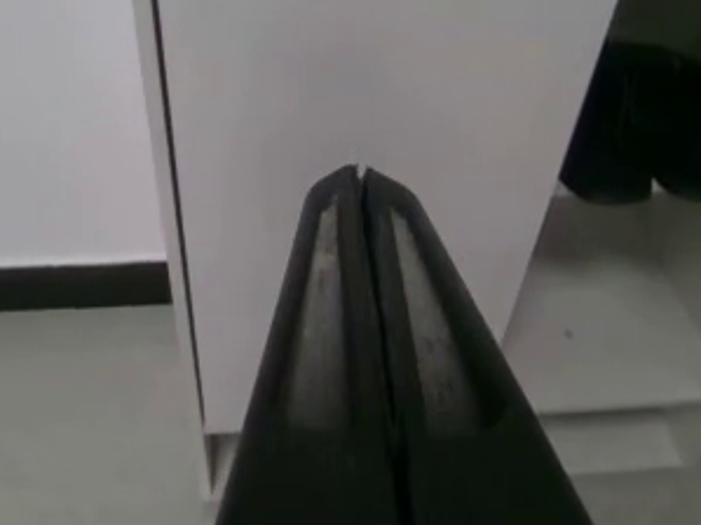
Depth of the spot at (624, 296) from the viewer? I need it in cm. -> 75.2 centimeters
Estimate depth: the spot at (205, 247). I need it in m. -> 0.446 meters
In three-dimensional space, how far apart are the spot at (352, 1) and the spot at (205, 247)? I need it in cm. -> 17.1 centimeters
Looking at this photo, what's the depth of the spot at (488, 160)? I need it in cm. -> 44.0 centimeters
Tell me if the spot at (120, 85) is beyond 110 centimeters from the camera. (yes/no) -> no
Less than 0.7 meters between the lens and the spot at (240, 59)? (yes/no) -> yes
